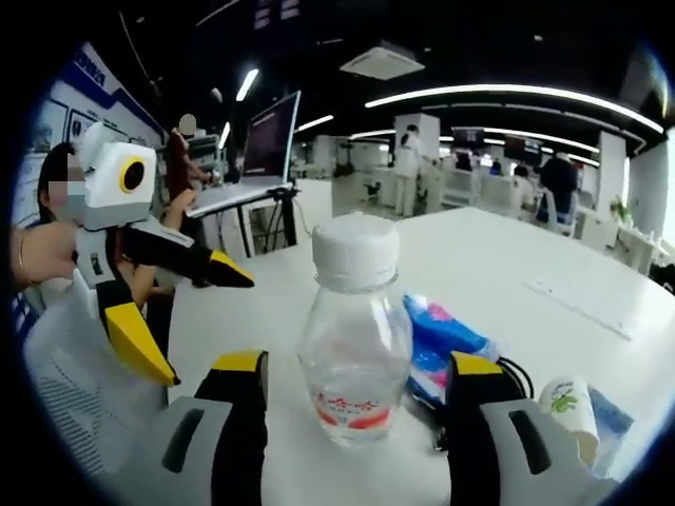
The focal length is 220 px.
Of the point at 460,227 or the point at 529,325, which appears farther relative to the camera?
the point at 460,227

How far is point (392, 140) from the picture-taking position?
5.06 metres

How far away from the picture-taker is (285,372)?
0.688 feet

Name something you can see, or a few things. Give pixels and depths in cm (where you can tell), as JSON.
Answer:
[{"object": "clear glossy plastic bottle", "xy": [354, 358]}, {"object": "matt white ribbed cap", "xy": [355, 251], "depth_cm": 7.1}]

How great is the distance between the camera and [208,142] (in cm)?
340.1

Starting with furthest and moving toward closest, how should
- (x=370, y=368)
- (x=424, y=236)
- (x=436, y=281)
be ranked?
(x=424, y=236)
(x=436, y=281)
(x=370, y=368)

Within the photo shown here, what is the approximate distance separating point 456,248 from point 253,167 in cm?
62.7

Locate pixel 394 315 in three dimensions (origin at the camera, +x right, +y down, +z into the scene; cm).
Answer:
(1.7, 2.4, 8.6)

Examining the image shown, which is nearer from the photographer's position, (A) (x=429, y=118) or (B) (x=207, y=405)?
(B) (x=207, y=405)

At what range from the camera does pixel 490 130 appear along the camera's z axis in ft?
13.22

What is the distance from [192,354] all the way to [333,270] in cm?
27.3

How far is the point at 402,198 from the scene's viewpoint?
3.56m

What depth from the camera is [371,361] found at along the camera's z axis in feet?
0.27

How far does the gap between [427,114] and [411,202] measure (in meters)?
3.16

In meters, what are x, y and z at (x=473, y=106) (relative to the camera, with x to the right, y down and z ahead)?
(2.969, -3.656, 3.958)

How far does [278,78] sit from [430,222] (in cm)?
430.8

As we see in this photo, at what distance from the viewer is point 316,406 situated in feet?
0.34

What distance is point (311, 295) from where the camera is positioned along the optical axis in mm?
346
